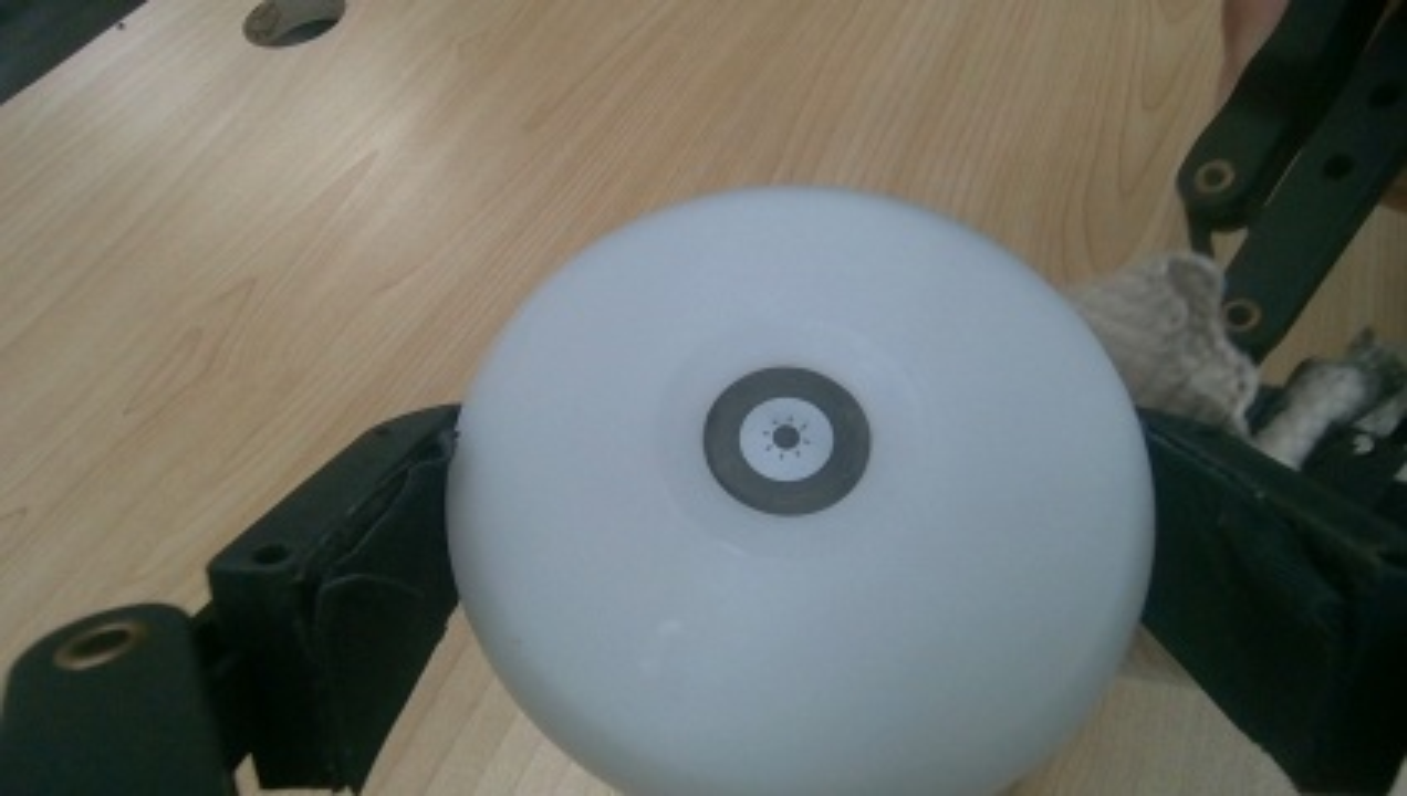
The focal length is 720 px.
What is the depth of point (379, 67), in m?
0.323
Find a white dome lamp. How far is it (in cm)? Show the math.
Position in the image: (798, 499)
Edge pixels: (452, 492), (1149, 492)
Size in pixels = 1149 - 452 = 697 px
Real size ≈ 7.6 cm
Depth = focal length × real size / size in pixels = 720 × 7.6 / 697 = 7.9 cm
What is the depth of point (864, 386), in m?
0.078
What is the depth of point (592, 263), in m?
0.091
